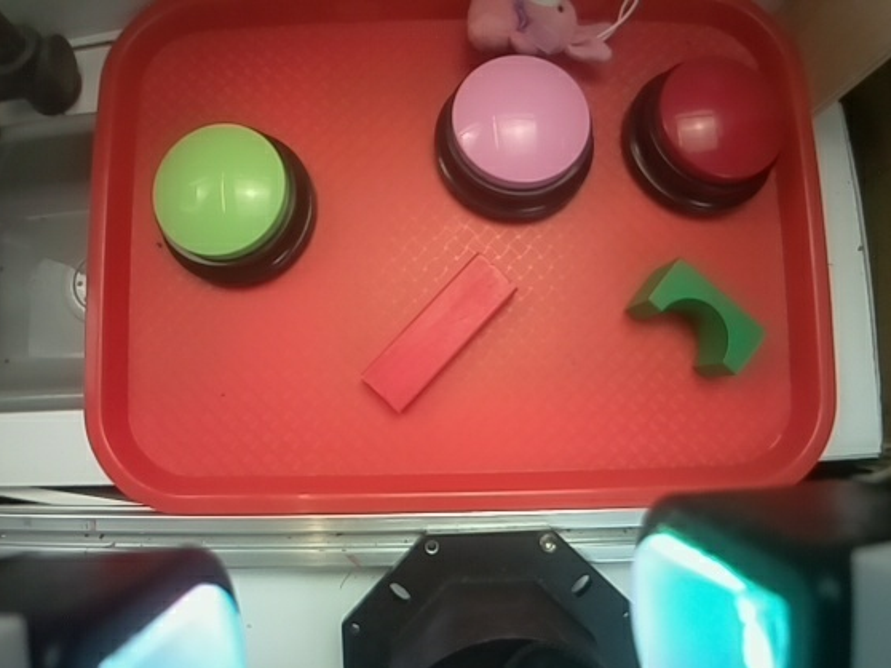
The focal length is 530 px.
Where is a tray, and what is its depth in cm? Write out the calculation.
Pixel: (134, 446)
Edge pixels: (90, 257), (824, 257)
Size in the image = 824 - 90 = 734 px
Real size: about 41.1 cm
Distance = focal length * real size / size in the image = 530 * 41.1 / 734 = 29.7 cm
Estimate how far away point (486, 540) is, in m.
0.270
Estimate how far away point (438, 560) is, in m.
0.268
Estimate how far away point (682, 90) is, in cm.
26.9
